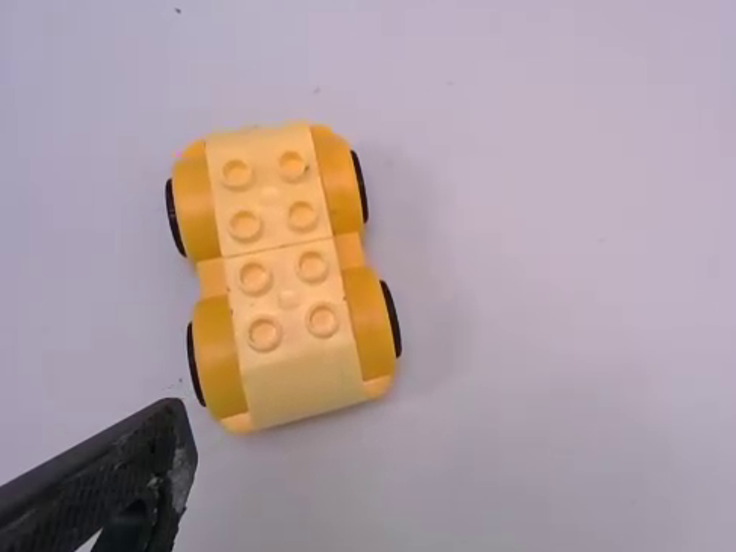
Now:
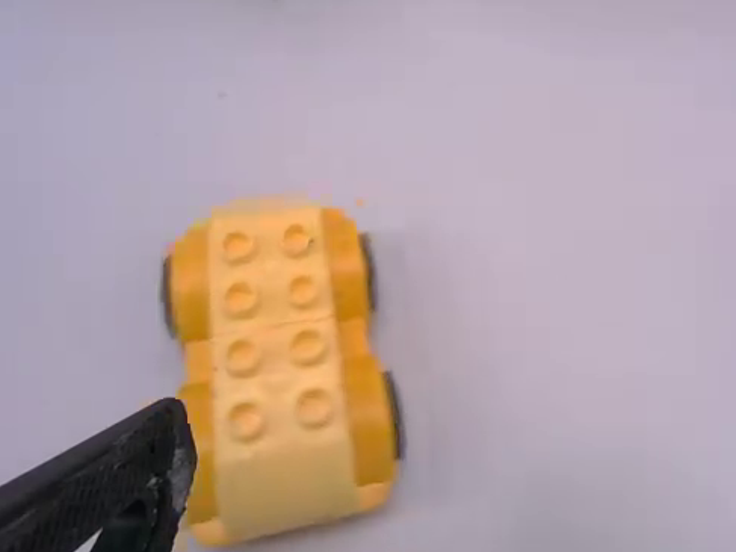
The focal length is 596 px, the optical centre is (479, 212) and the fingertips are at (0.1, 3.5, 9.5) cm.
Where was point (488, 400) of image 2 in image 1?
[473, 298]
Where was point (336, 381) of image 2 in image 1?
[339, 295]
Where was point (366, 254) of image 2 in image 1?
[357, 173]
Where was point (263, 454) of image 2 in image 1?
[281, 360]
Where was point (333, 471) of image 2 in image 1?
[342, 371]
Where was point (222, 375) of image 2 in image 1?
[237, 295]
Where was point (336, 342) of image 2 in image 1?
[336, 259]
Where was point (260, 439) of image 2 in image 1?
[278, 348]
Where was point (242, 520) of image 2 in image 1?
[266, 413]
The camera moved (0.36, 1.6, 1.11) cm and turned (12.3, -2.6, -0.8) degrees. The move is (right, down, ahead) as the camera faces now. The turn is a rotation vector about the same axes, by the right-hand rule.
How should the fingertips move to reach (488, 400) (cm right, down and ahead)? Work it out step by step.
In image 1: (473, 298)
Lens distortion: small
With the camera's turn undone = (473, 298) rotated by (-12.3, 2.6, 0.8) degrees = (498, 435)
Shift in y = 435 − 400 = 35 px
Pixels from centre = 435 − 212 = 223 px
Depth = (focal length × move down − pixels from centre × move ahead) ÷ shift = (596 × 1.6 − 223 × 1.11) ÷ 35 = (953.6 − 247.53) ÷ 35 = 706.07 ÷ 35 = 20.2 cm
Right of the camera = (x − centre x) × depth ÷ focal length = (488 − 479) × 20.2 ÷ 596 = 0.3 cm
Down from the camera = (y − centre y) × depth ÷ focal length = (400 − 212) × 20.2 ÷ 596 = 6.4 cm
Offset = (right, down, depth) − fingertips = (0.3, 6.4, 20.2) − (0.1, 3.5, 9.5) = (0.2, 2.9, 10.7) cm
Between the fingers? no
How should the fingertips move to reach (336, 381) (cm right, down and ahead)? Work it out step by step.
In image 1: (339, 295)
Lens distortion: small
With the camera's turn undone = (339, 295) rotated by (-12.3, 2.6, 0.8) degrees = (358, 428)
Shift in y = 428 − 381 = 47 px
Pixels from centre = 428 − 212 = 216 px
Depth = (focal length × move down − pixels from centre × move ahead) ÷ shift = (596 × 1.6 − 216 × 1.11) ÷ 47 = (953.6 − 239.76) ÷ 47 = 713.84 ÷ 47 = 15.2 cm
Right of the camera = (x − centre x) × depth ÷ focal length = (336 − 479) × 15.2 ÷ 596 = -3.6 cm
Down from the camera = (y − centre y) × depth ÷ focal length = (381 − 212) × 15.2 ÷ 596 = 4.3 cm
Offset = (right, down, depth) − fingertips = (-3.6, 4.3, 15.2) − (0.1, 3.5, 9.5) = (-3.7, 0.8, 5.7) cm
Between the fingers? no
